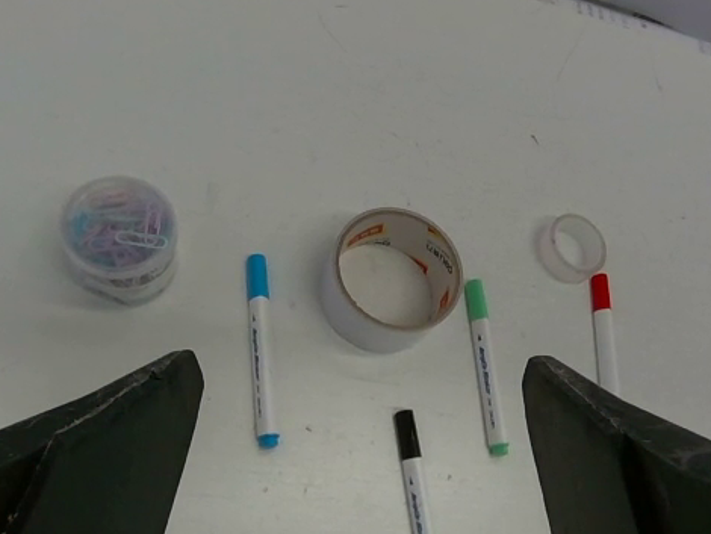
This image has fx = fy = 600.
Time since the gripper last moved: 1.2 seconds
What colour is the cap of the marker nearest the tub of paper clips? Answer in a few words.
Blue
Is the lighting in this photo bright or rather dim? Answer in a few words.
Rather dim
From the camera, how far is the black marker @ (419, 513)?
347 mm
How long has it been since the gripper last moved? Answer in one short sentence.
The gripper last moved 1.2 seconds ago.
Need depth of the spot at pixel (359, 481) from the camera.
353 mm
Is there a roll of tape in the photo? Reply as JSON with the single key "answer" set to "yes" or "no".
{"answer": "yes"}
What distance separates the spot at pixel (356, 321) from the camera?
360 mm
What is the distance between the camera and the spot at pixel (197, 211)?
401 mm
